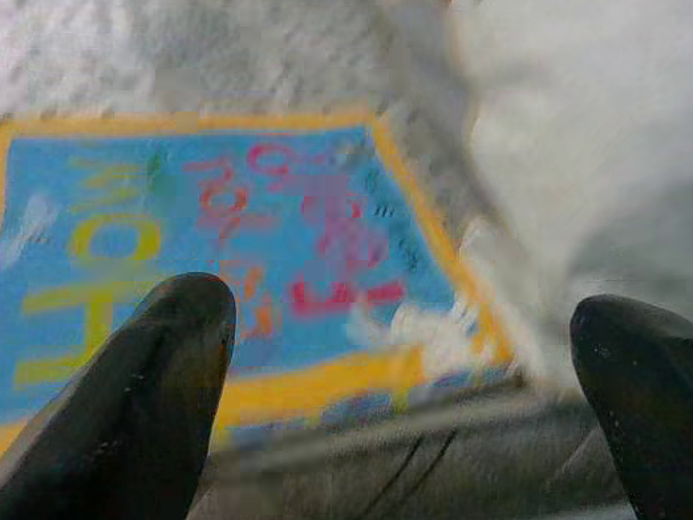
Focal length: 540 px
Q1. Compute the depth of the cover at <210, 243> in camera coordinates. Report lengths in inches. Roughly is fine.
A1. 8 in from the camera.

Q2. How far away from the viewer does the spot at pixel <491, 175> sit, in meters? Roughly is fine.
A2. I'd say 0.21 m.

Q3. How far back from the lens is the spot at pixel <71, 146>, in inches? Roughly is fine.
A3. 9 in.

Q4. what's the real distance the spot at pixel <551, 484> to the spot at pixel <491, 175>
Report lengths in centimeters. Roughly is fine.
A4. ~12 cm

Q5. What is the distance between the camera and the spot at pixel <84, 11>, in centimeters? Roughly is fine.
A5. Roughly 31 cm from the viewpoint.

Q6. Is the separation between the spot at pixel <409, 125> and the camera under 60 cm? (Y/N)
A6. Y.

